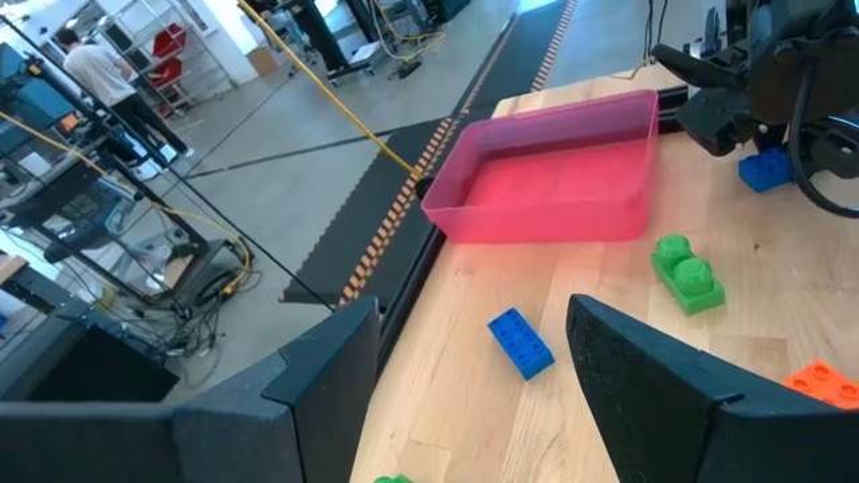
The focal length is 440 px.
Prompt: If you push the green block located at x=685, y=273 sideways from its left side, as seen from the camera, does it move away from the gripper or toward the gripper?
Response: away from the gripper

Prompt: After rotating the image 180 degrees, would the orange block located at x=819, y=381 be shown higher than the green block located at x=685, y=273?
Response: yes

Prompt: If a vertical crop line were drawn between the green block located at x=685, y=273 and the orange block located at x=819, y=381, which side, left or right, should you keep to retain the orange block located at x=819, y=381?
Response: right

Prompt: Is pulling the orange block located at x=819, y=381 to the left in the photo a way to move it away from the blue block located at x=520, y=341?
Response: no

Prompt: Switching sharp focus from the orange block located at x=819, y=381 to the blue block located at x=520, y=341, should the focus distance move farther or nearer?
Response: farther

